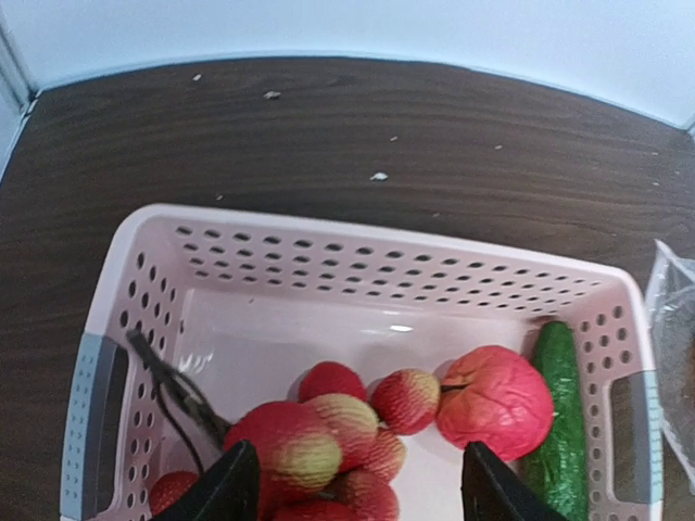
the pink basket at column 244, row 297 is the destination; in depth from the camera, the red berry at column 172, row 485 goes farther
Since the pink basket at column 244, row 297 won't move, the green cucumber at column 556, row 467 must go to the left in the image to meet it.
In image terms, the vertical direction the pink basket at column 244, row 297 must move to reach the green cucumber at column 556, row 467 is down.
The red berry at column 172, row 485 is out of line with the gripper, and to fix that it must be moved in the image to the right.
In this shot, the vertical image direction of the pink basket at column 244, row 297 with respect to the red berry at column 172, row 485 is up.
